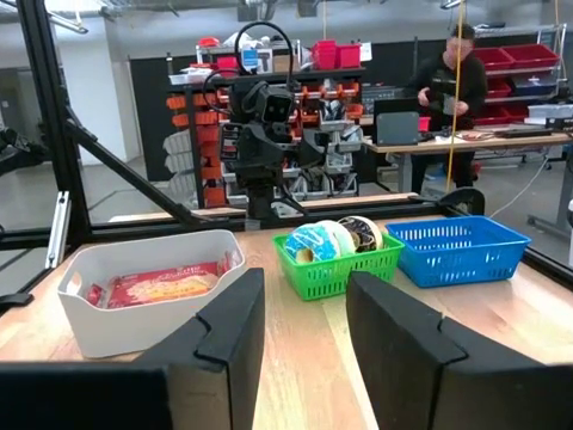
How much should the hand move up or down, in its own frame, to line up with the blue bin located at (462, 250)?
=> Down: 147 millimetres.
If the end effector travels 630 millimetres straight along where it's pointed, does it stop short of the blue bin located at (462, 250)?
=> No.
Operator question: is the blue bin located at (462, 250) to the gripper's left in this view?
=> No.
